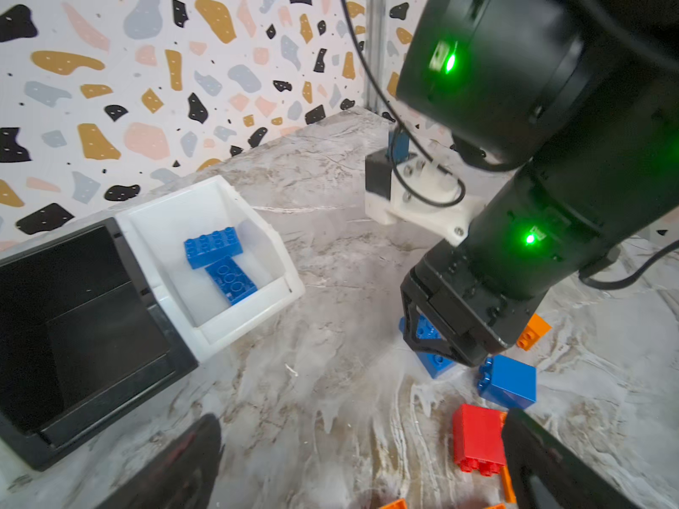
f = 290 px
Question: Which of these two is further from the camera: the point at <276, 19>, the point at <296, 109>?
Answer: The point at <296, 109> is further.

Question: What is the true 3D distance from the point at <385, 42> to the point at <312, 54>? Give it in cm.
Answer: About 18.3 centimetres, straight-line.

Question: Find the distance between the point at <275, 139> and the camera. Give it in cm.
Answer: I'd estimate 60.6 centimetres.

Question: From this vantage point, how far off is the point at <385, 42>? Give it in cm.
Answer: 65.8 centimetres, roughly.

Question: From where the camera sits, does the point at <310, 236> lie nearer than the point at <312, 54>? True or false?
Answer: True.

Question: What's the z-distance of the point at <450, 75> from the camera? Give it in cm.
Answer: It's roughly 9.7 centimetres from the lens.

